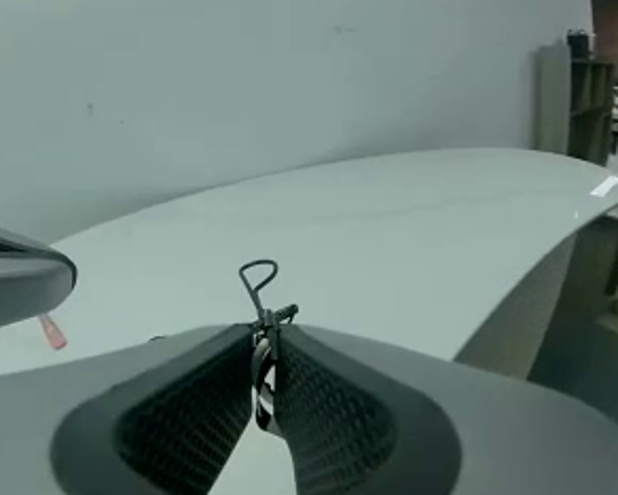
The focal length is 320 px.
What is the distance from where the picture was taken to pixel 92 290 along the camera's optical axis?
350 millimetres

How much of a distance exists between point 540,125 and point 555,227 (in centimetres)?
112.4

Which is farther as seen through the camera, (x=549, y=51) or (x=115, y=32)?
(x=549, y=51)

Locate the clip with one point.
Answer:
(267, 320)

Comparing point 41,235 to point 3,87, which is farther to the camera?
point 41,235

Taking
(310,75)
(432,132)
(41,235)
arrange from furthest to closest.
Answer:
1. (432,132)
2. (310,75)
3. (41,235)

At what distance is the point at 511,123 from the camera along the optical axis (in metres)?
1.102

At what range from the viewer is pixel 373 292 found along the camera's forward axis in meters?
0.334

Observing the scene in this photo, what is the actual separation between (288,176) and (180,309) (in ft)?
1.414

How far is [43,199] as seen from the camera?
0.503 m

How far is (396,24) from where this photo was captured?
0.702m

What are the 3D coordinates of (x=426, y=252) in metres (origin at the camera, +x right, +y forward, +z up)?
(0.140, 0.386, -0.009)

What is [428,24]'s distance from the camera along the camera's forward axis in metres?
0.749

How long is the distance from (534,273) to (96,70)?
74.1 centimetres

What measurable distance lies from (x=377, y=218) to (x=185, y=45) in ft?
1.595

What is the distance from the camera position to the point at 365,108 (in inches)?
29.88

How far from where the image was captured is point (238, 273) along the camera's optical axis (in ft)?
1.237

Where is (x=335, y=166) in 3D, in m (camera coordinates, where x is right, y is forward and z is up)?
(0.064, 0.732, 0.186)
